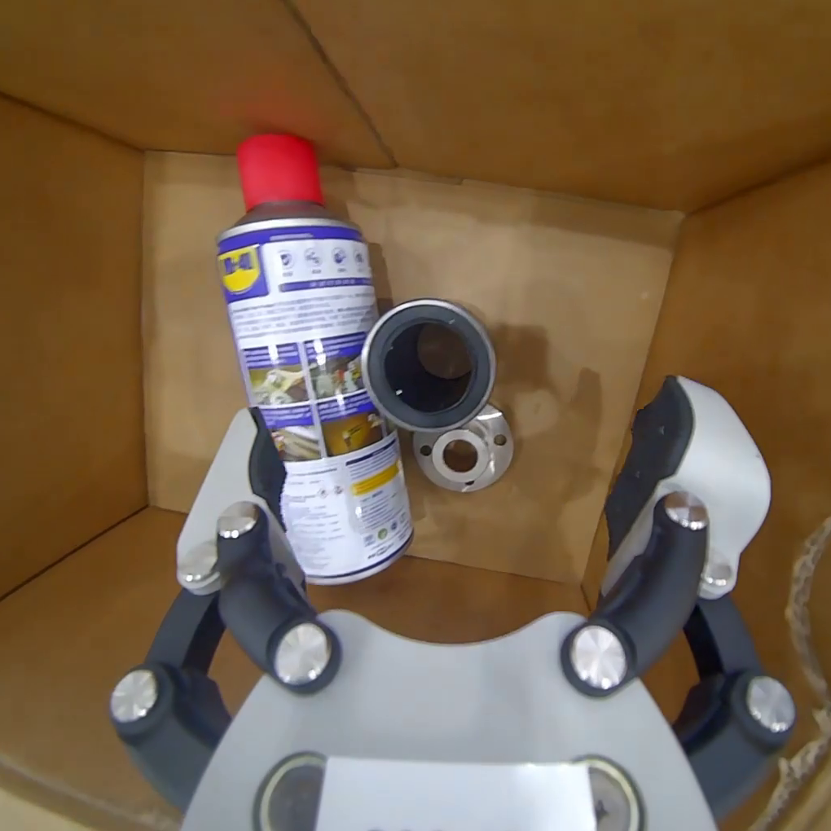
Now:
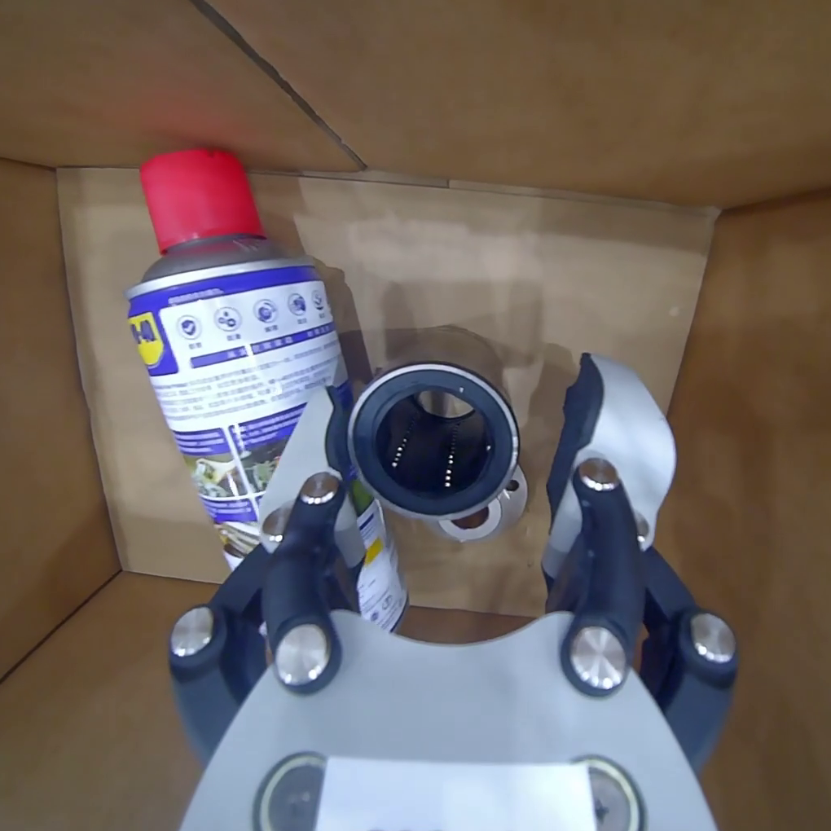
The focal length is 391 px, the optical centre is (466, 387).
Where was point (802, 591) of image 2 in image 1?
hidden
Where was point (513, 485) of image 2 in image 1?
[501, 440]
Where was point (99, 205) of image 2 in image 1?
[179, 182]
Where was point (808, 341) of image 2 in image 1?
[735, 302]
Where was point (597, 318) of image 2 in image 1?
[579, 298]
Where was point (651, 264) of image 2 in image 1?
[624, 255]
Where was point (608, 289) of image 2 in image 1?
[589, 274]
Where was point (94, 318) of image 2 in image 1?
[160, 275]
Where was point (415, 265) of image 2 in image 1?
[432, 245]
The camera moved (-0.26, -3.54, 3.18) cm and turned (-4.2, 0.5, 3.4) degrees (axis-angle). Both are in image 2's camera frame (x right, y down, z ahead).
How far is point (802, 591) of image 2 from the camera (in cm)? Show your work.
Match in image 1: hidden, so can't triangulate
Estimated depth ~ 10.1 cm
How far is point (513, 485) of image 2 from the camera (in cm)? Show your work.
Match in image 1: (501, 440)
Lens distortion: small
Without the rotation = (501, 440) rotated by (4.2, -0.5, -3.4) degrees = (500, 409)
Parallax in y = 409 - 485 = -76 px
Pixels from centre = 409 - 387 = 22 px
Depth = (focal length * move down - pixels from centre * move ahead) / parallax = (391 * (-3.54) - 22 * 3.18) / (-76) = (-1384.14 - 69.96) / (-76) = -1454.1 / (-76) = 19.1 cm
